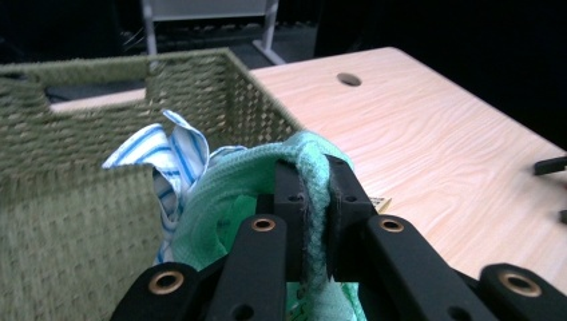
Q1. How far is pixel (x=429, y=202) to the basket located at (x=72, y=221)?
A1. Approx. 0.400m

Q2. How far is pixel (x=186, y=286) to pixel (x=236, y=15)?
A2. Approx. 1.943m

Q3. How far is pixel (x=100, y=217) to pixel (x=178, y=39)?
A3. Approx. 1.891m

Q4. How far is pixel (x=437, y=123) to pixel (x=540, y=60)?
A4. Approx. 0.939m

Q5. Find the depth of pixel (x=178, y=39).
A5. Approx. 1.887m

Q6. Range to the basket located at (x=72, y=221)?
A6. Approx. 0.267m

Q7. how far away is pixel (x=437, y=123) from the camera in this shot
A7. Approx. 0.514m

